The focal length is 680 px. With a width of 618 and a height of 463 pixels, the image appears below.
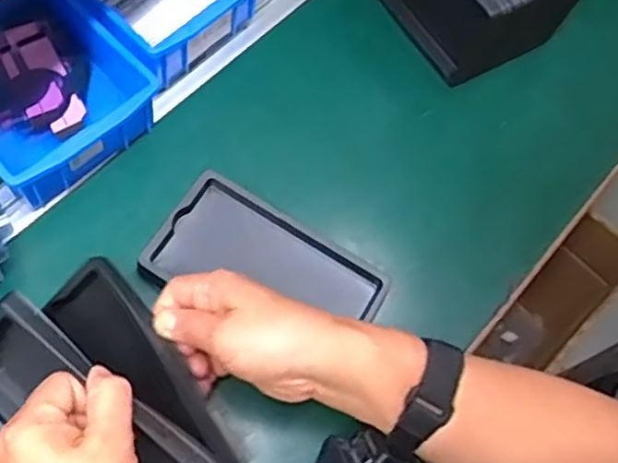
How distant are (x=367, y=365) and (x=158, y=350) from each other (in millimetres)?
125

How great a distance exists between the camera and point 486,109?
1.926ft

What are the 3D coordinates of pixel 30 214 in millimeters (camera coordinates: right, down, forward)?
(-212, -13, 491)

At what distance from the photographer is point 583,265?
1110 mm

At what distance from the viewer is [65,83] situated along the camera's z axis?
51.9 centimetres

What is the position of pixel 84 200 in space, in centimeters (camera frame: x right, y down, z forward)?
(-17.6, -2.4, 50.7)

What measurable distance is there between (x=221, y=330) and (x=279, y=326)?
3.2 centimetres

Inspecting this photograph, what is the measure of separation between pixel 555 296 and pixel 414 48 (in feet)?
2.362

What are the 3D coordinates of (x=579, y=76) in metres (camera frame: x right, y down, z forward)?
(0.238, -0.141, 0.629)

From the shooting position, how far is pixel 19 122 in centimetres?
50.4

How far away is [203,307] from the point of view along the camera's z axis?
1.357ft

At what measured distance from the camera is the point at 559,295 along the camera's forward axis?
1195 mm

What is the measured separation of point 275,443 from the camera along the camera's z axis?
0.466 m

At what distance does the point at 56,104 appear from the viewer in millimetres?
509

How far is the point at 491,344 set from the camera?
3.946 feet

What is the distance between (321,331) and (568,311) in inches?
36.49
